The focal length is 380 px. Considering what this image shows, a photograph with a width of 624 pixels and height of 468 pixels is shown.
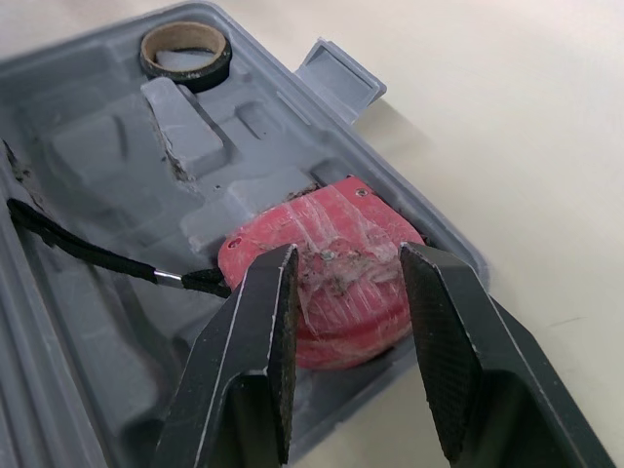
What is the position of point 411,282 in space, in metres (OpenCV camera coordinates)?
(0.024, 0.012, 0.092)

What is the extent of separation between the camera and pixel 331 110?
0.526ft

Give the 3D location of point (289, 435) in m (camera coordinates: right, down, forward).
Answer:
(-0.004, 0.037, 0.069)

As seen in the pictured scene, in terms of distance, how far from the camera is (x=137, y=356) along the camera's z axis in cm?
10.9

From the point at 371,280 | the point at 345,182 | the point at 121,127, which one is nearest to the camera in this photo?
the point at 371,280

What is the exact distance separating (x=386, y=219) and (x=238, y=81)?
105mm

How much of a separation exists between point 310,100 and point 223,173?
0.050 metres

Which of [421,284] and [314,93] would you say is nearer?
[421,284]

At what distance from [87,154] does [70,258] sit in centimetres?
5.3

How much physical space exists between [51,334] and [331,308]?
79 millimetres

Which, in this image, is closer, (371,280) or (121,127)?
(371,280)

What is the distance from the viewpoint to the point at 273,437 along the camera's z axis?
0.062m

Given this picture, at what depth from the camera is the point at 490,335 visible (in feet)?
0.201

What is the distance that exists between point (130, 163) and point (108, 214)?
0.083 feet

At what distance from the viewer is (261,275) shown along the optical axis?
78 millimetres

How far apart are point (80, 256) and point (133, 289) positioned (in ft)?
0.064

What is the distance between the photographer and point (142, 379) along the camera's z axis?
0.343 feet

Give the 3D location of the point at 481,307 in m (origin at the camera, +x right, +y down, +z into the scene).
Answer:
(0.029, 0.013, 0.066)

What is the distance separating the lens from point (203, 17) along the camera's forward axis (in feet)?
0.612

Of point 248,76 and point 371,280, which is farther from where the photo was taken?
point 248,76

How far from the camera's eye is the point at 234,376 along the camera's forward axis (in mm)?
57

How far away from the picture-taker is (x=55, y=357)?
0.103 m

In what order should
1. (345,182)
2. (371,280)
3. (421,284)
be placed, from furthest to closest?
(345,182), (371,280), (421,284)
